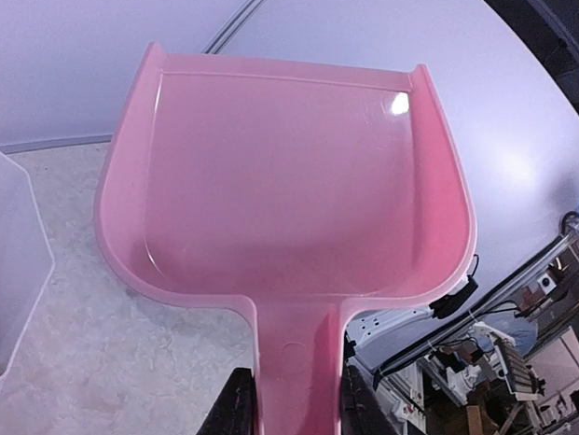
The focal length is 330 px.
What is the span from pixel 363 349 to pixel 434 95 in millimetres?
905

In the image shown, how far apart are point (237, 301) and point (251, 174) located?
0.209 feet

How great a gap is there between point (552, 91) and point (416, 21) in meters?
0.392

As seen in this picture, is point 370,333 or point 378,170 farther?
point 370,333

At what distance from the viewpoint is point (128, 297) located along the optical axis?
52.6 centimetres

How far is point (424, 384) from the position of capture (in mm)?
1244

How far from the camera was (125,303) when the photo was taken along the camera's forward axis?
0.511 m

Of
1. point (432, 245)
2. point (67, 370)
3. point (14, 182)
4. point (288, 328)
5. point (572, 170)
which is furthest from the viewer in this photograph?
point (572, 170)

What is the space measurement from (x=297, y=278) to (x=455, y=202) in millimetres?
70

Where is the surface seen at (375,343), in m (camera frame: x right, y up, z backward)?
(0.251, -0.368, -0.899)

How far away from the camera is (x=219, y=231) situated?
0.427 ft

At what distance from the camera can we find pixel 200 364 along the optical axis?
542 mm

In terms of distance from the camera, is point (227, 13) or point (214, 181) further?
point (227, 13)

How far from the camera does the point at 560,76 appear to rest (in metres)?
1.962

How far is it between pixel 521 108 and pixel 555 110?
0.102m

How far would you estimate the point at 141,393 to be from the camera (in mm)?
419

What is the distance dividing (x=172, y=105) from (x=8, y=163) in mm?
172

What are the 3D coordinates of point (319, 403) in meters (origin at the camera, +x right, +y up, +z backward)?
(0.008, -0.052, -0.082)

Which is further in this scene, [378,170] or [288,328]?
[378,170]

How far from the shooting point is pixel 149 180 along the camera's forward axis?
13.3cm

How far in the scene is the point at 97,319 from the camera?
1.470ft

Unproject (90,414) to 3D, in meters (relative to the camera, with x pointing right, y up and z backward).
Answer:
(-0.272, -0.269, -0.337)

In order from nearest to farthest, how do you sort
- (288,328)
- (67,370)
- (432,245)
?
(288,328)
(432,245)
(67,370)
